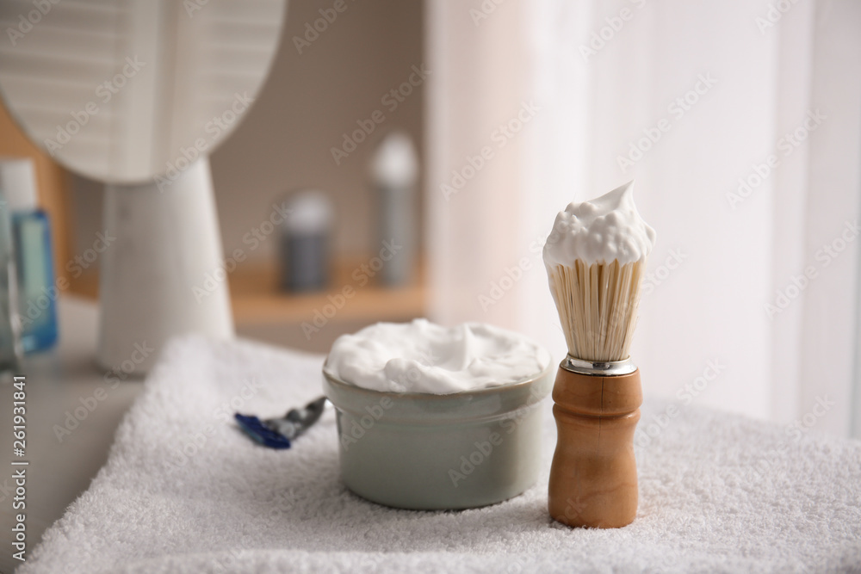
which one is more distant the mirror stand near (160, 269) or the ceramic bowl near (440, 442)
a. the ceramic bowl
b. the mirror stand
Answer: b
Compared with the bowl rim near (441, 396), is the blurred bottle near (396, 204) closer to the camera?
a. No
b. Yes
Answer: a
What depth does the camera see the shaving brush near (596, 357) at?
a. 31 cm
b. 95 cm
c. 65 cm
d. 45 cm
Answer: d
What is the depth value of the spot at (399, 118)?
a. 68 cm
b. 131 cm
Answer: b
